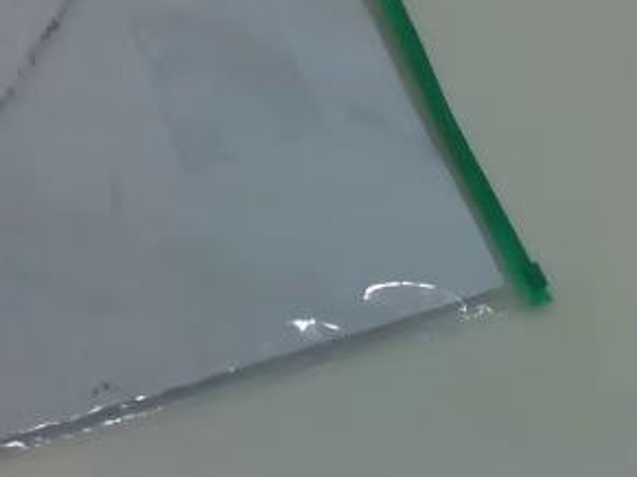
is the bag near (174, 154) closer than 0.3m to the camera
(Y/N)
N.

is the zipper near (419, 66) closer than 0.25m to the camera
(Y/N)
N.

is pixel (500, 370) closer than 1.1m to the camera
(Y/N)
Y.

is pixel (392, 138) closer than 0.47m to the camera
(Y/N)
N.

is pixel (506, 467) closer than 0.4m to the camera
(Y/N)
N.

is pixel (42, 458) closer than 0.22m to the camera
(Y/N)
N.

